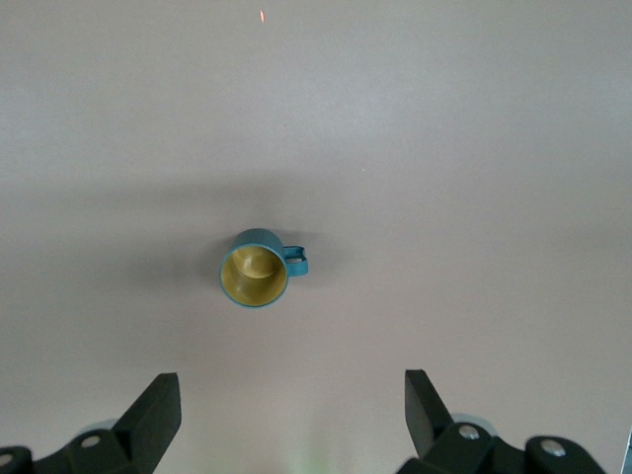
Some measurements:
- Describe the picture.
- A blue mug with a yellow inside sits on a plain pale surface, with two black gripper fingers at the bottom of the view.
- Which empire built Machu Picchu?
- Machu Picchu was built by the Inca Empire.
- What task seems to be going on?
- Possibly reaching for a mug
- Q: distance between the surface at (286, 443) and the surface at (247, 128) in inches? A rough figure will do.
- Around 20 inches.
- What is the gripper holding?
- Nothing
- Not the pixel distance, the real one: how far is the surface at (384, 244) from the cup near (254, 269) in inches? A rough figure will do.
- Around 7 inches.
